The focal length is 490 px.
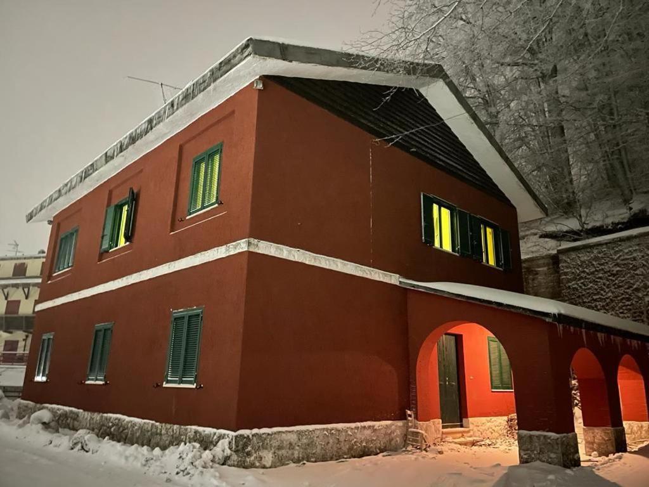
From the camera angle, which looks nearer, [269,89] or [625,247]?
[269,89]

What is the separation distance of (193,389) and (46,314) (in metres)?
7.78

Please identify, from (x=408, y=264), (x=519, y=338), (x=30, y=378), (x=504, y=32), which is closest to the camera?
(x=519, y=338)

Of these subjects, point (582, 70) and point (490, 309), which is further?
point (582, 70)

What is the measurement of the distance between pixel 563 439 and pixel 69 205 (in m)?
12.9

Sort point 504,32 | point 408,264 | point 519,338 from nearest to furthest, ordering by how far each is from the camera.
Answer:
point 519,338
point 408,264
point 504,32

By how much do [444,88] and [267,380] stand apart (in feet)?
25.5

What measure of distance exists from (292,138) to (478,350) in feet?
21.8

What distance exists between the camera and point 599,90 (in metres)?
15.6

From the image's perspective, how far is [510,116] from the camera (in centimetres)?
1922

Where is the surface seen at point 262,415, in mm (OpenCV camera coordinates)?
(-853, 2366, 6809)

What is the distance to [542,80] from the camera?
18.3 m

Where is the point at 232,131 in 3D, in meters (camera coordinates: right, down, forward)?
(-1.55, -1.88, 8.30)

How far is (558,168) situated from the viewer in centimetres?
1834

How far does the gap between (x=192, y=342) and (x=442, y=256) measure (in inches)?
229

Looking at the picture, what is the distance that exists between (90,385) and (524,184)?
11528mm

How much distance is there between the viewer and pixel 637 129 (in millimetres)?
15258

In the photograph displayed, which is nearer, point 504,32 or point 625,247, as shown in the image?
point 625,247

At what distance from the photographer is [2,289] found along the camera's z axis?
36062 millimetres

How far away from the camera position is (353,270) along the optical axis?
28.4ft

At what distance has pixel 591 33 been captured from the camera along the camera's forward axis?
15.0 meters

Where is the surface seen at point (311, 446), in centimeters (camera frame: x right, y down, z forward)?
(-19, 294, 715)

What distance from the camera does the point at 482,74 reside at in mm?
18562
